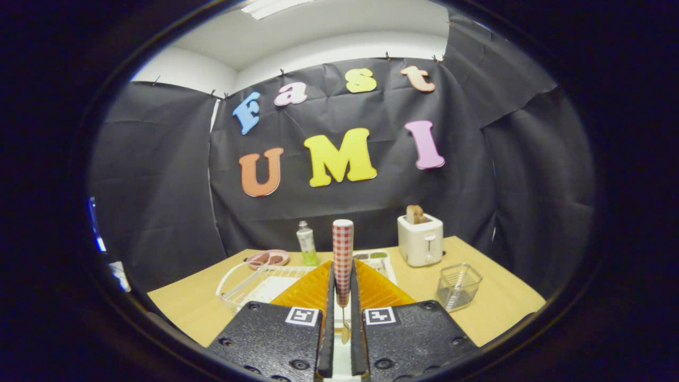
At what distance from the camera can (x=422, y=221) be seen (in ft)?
1.818

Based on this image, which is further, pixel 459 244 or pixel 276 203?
pixel 276 203

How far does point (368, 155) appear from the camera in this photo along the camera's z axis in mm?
854

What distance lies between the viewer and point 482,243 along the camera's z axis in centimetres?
74.5

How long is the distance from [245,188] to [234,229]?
0.324m

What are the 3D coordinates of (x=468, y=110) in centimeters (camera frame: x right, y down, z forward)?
(79.1, -62.0, 72.6)

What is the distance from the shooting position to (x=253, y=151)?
2.965 feet

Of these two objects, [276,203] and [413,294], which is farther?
[276,203]

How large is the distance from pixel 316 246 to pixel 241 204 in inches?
21.09

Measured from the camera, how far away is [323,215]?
2.857 feet

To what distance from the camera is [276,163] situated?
0.890m

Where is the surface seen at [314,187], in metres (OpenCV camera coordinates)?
(-0.153, -0.047, 0.879)

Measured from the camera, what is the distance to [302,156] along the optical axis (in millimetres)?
885

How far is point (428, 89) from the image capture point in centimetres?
77.9

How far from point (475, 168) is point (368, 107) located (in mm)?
739

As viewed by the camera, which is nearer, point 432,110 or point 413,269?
point 413,269

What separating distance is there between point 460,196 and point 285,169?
0.981m
